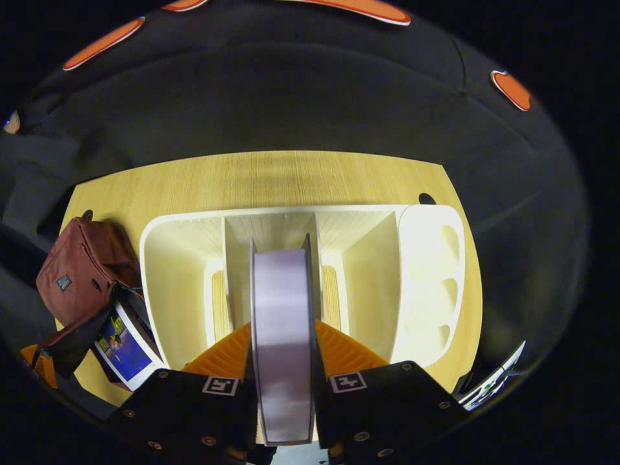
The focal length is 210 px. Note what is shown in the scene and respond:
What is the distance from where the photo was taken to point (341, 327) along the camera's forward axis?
0.320 m

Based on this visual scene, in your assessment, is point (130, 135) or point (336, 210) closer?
point (336, 210)

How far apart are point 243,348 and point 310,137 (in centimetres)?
38.8

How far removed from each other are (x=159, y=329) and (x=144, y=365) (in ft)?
0.502

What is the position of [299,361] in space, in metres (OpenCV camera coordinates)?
(-0.002, 0.087, 0.100)

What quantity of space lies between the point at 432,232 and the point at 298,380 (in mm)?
200

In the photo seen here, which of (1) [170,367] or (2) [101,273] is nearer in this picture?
(1) [170,367]

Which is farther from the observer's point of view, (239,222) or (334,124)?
(334,124)

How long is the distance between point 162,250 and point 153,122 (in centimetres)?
24.7

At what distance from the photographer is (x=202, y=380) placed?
54mm

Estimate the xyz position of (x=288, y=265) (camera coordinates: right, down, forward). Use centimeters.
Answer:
(-1.4, 2.5, 13.6)

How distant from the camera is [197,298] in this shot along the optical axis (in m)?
0.270

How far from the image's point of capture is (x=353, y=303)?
0.310 meters

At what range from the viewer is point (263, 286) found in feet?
0.417

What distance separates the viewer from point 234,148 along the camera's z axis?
36.4 centimetres

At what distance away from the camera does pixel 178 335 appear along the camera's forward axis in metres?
0.191

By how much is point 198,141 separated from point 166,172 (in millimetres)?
132

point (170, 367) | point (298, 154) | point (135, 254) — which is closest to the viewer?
point (170, 367)

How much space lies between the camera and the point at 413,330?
7.30 inches

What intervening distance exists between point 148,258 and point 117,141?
0.980 feet

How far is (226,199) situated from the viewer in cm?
36.7

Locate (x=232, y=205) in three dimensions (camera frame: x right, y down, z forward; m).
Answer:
(-0.143, -0.060, 0.365)

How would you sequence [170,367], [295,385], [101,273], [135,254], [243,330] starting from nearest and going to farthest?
[295,385]
[243,330]
[170,367]
[101,273]
[135,254]
